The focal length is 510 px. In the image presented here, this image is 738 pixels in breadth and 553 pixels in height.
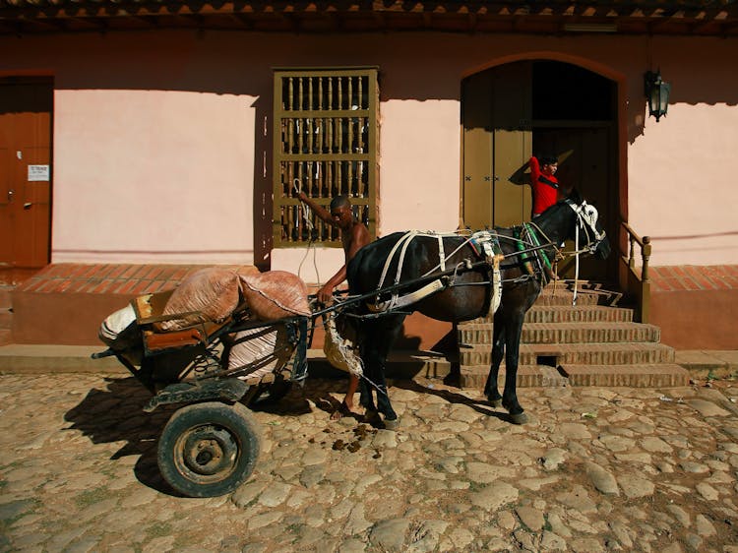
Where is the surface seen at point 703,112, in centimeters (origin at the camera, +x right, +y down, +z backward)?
(436, -214, -671)

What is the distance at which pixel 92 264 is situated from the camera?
6.90 metres

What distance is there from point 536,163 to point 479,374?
9.75 feet

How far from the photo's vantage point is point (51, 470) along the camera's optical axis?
360 cm

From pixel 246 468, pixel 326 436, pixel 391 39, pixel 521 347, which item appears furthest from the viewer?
pixel 391 39

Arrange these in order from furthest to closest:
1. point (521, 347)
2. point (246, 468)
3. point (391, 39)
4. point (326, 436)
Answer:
point (391, 39)
point (521, 347)
point (326, 436)
point (246, 468)

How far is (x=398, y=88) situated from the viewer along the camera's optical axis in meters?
6.68

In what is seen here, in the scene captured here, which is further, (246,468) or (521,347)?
(521,347)

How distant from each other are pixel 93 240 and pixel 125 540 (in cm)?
512

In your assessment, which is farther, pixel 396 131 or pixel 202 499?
pixel 396 131

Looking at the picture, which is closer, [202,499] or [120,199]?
[202,499]

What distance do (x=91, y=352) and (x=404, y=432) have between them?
407 centimetres

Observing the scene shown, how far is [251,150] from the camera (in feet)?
22.2

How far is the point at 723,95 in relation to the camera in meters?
6.71

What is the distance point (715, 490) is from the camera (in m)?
3.29

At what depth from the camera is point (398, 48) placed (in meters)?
6.65

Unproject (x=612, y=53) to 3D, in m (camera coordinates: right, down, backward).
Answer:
(3.16, -2.90, -6.68)

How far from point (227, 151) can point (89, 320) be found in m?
2.74

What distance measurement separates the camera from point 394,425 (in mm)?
4234

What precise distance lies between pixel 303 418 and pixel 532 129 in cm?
524

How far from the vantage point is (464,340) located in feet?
19.0

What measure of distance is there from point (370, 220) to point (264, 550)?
14.0 ft

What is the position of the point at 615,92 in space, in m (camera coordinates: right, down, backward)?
(3.39, -2.52, -7.07)
